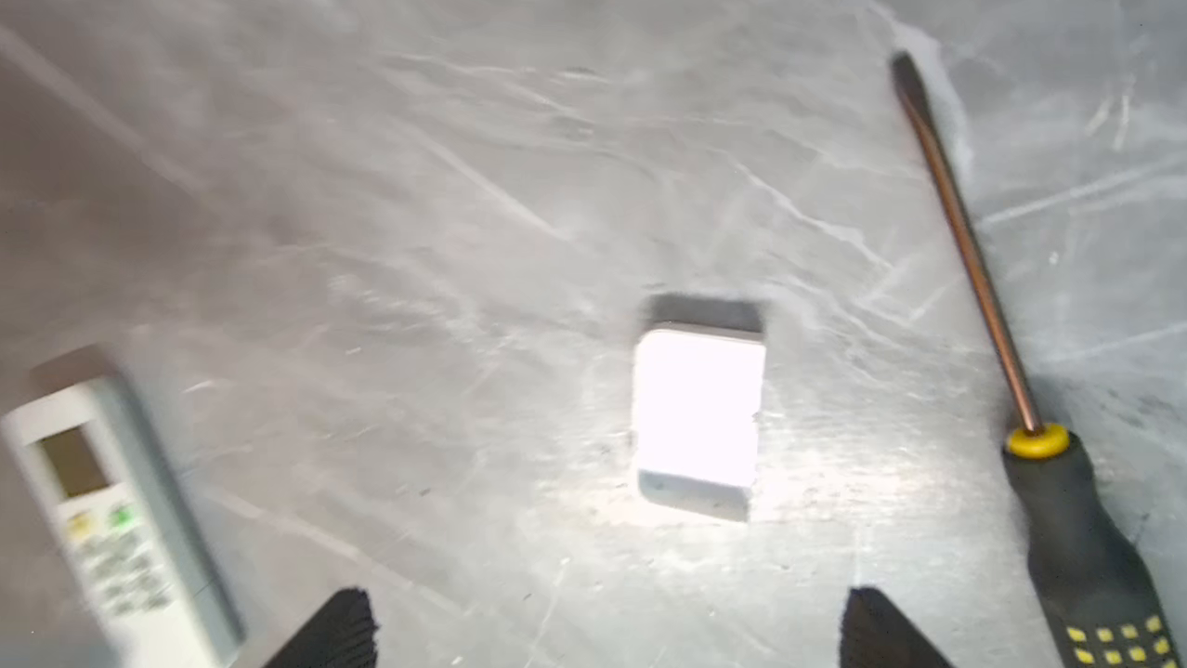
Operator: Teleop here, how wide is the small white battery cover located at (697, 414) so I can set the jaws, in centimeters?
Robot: Around 3.8 cm across.
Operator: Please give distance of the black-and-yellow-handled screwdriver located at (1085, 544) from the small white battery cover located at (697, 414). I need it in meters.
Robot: 0.102 m or so.
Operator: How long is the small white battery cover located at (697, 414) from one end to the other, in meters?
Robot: I make the small white battery cover located at (697, 414) about 0.058 m.
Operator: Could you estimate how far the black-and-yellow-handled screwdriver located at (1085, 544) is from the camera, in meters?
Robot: 0.157 m from the camera.
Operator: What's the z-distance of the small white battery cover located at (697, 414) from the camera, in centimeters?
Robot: Estimated at 19.3 cm.
